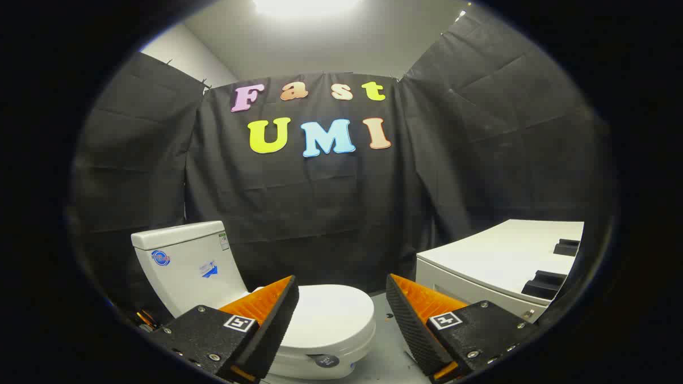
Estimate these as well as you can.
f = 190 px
- Depth check: is the spot at pixel <369, 288> in front of the spot at pixel <485, 128> from the camera's point of view? Reply YES or NO.
- NO
- How far does the spot at pixel <356, 160> lie from the point of view of this shot in cm?
- 125.7cm
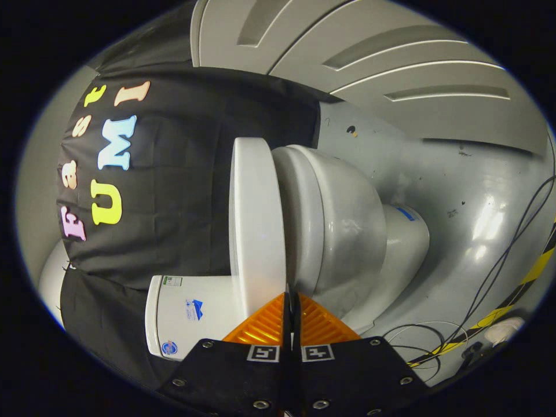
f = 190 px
- Depth check: is the spot at pixel <216, 311> in front of the spot at pixel <284, 119> from the camera's point of view? Reply YES or NO.
- YES
- How far does the spot at pixel <226, 109> lie from the point of view of this shot in cm?
- 90.7cm
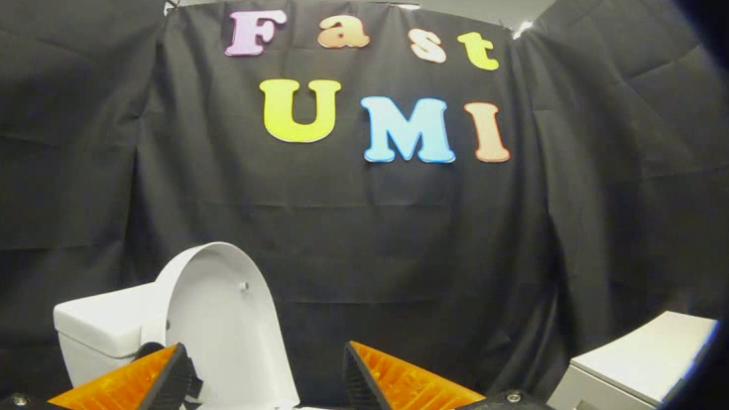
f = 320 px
- Depth check: is the spot at pixel <398, 352> in front of the toilet lid seen at <221, 339> from the camera's point of view? Reply YES or NO.
- NO
- How far does the spot at pixel <407, 129> lie from the point of view of this shot in cm?
- 123.2cm
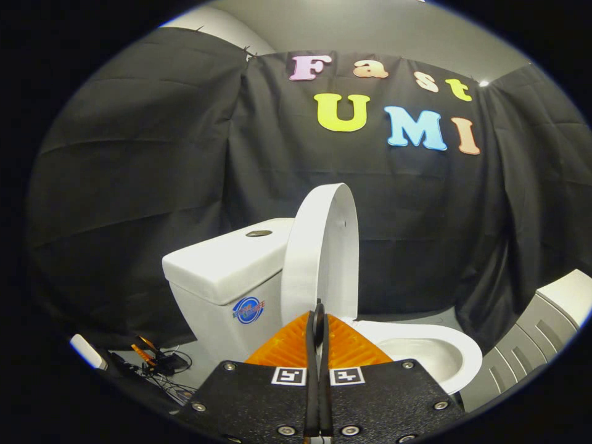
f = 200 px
- Depth check: is the seat seen at <465, 351> in front of the small round sticker seen at <248, 309> from the camera's point of view? Reply YES or NO.
- NO
- How far does the round flush button seen at <259, 233> lie from the point of view of this shot in cm?
- 34.1cm
